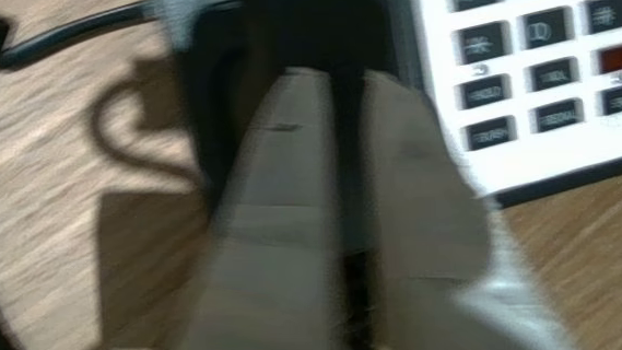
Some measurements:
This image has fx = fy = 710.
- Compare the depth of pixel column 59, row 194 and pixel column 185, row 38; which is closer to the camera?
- Pixel column 185, row 38 sits closer.
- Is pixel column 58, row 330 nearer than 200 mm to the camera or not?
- no
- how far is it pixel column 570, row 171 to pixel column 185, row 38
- It's about 127 mm.
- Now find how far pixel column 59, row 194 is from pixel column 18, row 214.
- About 15 mm.
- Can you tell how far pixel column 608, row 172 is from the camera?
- 232 mm.
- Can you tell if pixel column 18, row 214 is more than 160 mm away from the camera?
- yes
